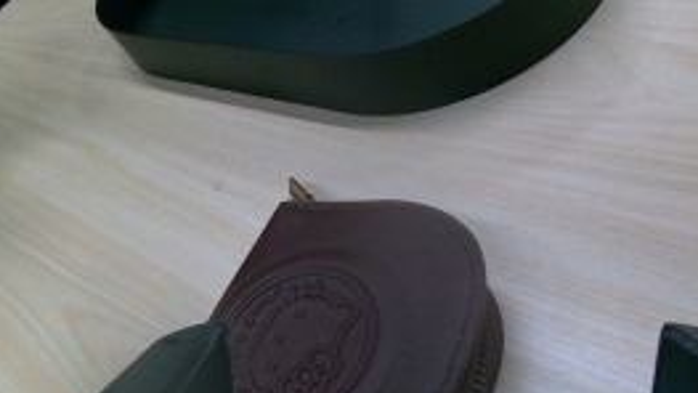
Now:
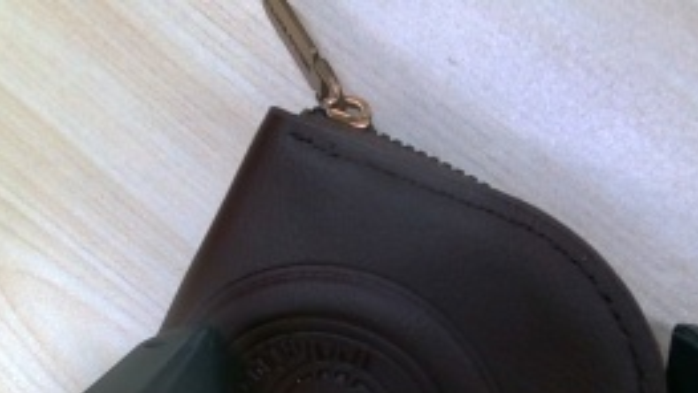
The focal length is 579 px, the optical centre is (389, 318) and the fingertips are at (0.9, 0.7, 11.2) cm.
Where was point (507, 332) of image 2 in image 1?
[398, 249]
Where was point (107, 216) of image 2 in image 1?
[189, 309]
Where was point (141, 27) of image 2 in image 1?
[227, 219]
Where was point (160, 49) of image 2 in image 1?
[238, 227]
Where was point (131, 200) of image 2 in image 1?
[204, 297]
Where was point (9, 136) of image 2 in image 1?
[145, 283]
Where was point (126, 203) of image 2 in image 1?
[201, 299]
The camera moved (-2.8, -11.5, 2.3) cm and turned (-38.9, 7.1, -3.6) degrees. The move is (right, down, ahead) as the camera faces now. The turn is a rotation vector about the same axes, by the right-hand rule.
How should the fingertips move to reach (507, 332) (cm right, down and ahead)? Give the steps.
Match in image 1: (398, 249)
Lens distortion: small
With the camera's turn undone = (398, 249) rotated by (38.9, -7.1, 3.6) degrees = (334, -280)
Parallax in y = -280 - 332 = -612 px
Pixels from centre = -280 - 318 = -598 px
Depth = (focal length * move down - pixels from centre * move ahead) / parallax = (579 * (-11.5) - (-598) * 2.3) / (-612) = (-6658.5 - (-1375.4)) / (-612) = -5283.1 / (-612) = 8.6 cm
Right of the camera = (x - centre x) * depth / focal length = (507 - 389) * 8.6 / 579 = 1.8 cm
Down from the camera = (y - centre y) * depth / focal length = (332 - 318) * 8.6 / 579 = 0.2 cm
From the fingertips = (right, down, depth) - fingertips = (1.8, 0.2, 8.6) - (0.9, 0.7, 11.2) = (0.9, -0.5, -2.6) cm
Between the fingers? maybe
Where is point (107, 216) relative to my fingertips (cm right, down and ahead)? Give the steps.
Match in image 1: (189, 309)
Lens distortion: small
With the camera's turn undone = (189, 309) rotated by (38.9, -7.1, 3.6) degrees = (37, -207)
Parallax in y = -207 - 216 = -423 px
Pixels from centre = -207 - 318 = -525 px
Depth = (focal length * move down - pixels from centre * move ahead) / parallax = (579 * (-11.5) - (-525) * 2.3) / (-423) = (-6658.5 - (-1207.5)) / (-423) = -5451 / (-423) = 12.9 cm
Right of the camera = (x - centre x) * depth / focal length = (107 - 389) * 12.9 / 579 = -6.3 cm
Down from the camera = (y - centre y) * depth / focal length = (216 - 318) * 12.9 / 579 = -2.3 cm
From the fingertips = (right, down, depth) - fingertips = (-6.3, -2.3, 12.9) - (0.9, 0.7, 11.2) = (-7.2, -3.0, 1.7) cm
Between the fingers? no
